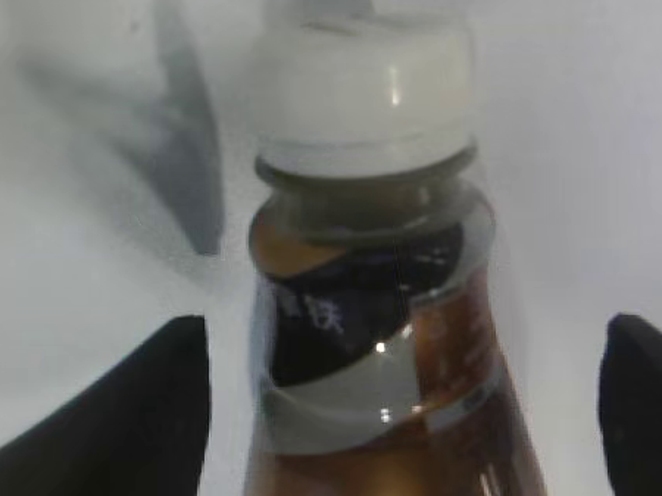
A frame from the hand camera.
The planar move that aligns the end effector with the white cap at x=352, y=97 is 0.01 m to the left and 0.05 m up.
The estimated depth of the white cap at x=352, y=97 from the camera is 0.09 m.
